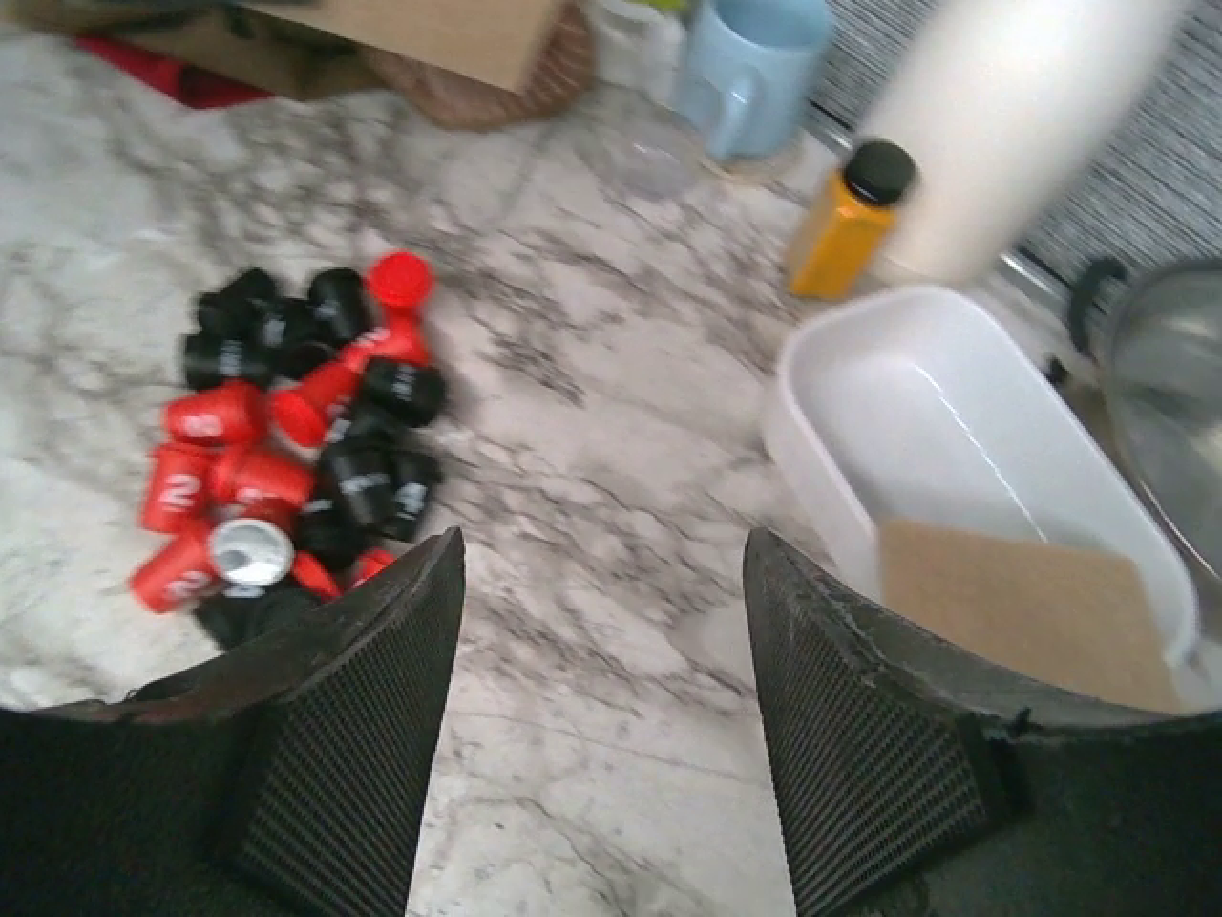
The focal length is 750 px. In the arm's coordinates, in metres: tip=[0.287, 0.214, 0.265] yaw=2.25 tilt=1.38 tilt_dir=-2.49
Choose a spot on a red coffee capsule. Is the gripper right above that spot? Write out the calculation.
Red coffee capsule: pixel (176, 497)
Where the gripper would land: (518, 743)
Error right in the image ≈ -0.174 m
Error up in the image ≈ 0.102 m
Image right, in the arm's axes = (cos(yaw), sin(yaw)) = (cos(2.25), sin(2.25)) = (-0.628, 0.778)
Image up, in the arm's axes = (-sin(yaw), cos(yaw)) = (-0.778, -0.628)
Move = error right · image right + error up · image up = -0.174 · (-0.628, 0.778) + 0.102 · (-0.778, -0.628) = (0.030, -0.199) m
New position = tip + move = (0.287, 0.214) + (0.030, -0.199) = (0.317, 0.015) m
Length of the move = √(0.030² + (-0.199)²) = 0.201 m
Lined up (within 0.02 m)? 0.201 ≥ 0.02, so no
